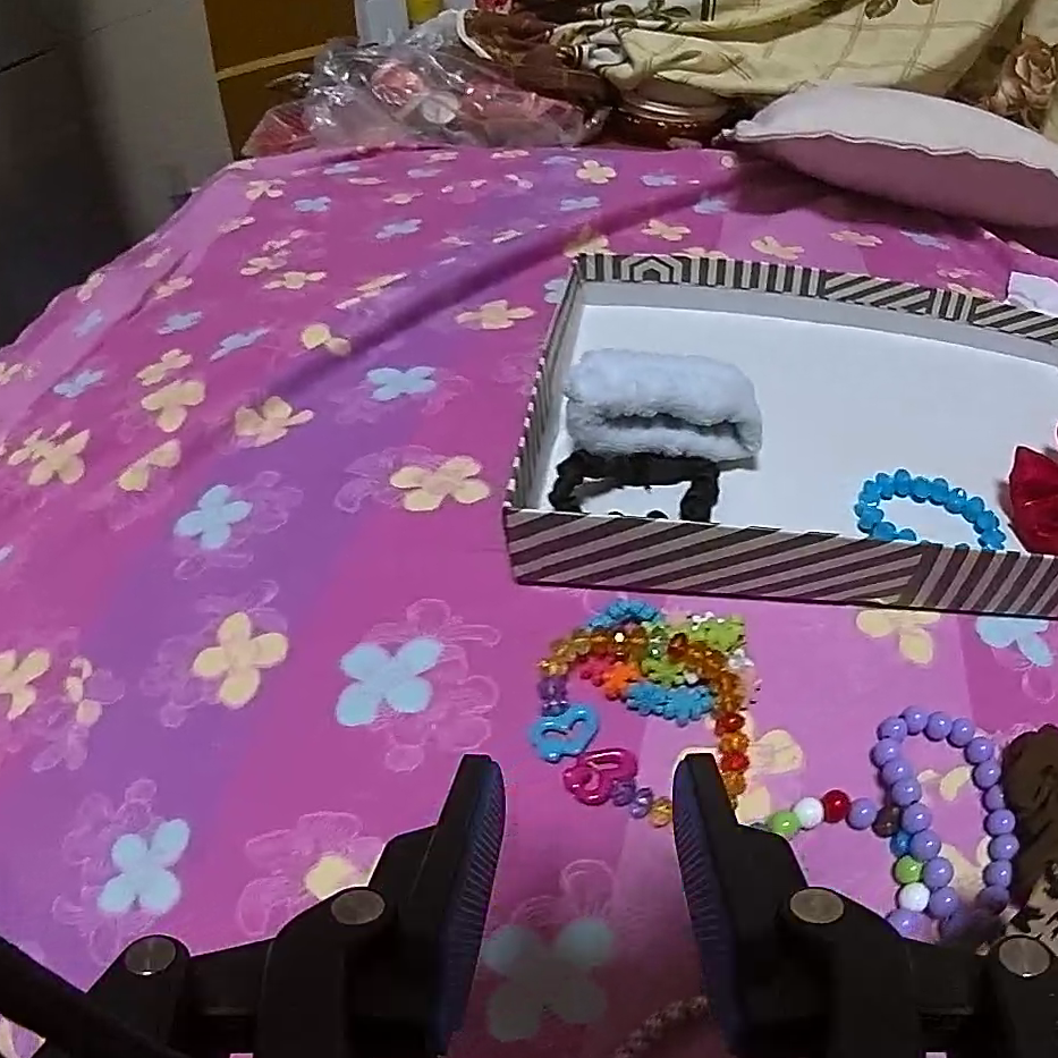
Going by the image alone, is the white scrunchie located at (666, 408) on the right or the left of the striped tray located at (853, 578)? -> left
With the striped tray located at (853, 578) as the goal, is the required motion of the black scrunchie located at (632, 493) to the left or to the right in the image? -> right
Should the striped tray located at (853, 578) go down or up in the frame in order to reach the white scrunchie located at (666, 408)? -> up
